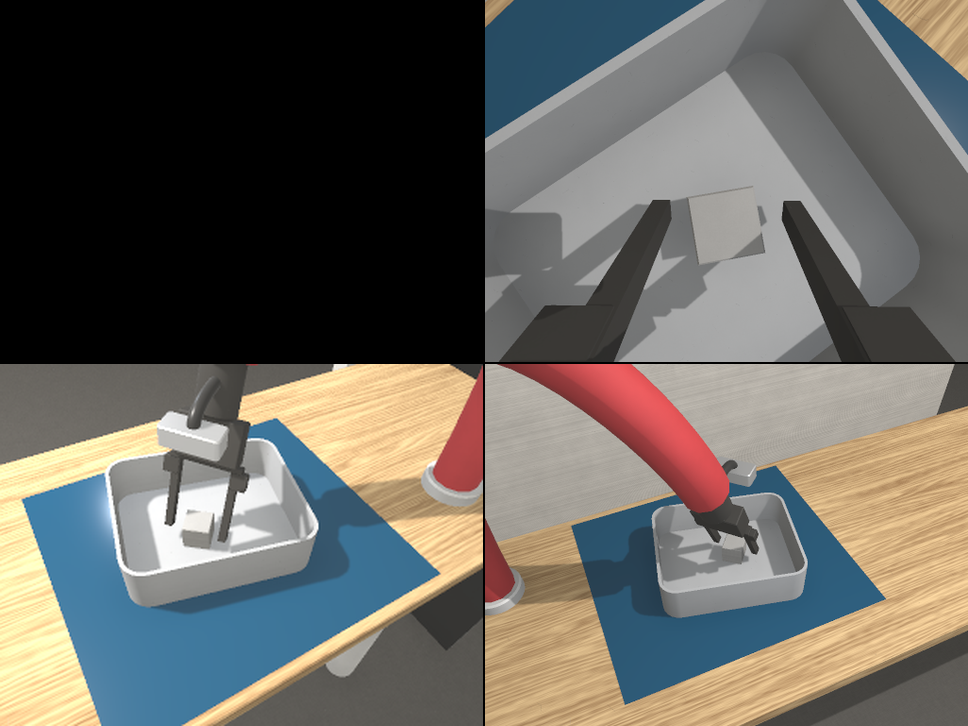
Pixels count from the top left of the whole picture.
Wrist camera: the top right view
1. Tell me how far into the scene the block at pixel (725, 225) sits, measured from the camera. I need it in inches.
The depth is 5.0 inches.
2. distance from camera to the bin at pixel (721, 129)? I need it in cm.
The depth is 16.6 centimeters.
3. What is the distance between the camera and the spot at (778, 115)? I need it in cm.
Maybe 16.8 centimeters.
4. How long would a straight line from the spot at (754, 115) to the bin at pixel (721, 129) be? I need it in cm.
Straight line: 2.5 centimeters.
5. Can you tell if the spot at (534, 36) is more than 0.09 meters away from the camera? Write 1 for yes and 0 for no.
1
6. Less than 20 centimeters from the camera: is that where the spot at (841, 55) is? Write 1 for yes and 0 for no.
1
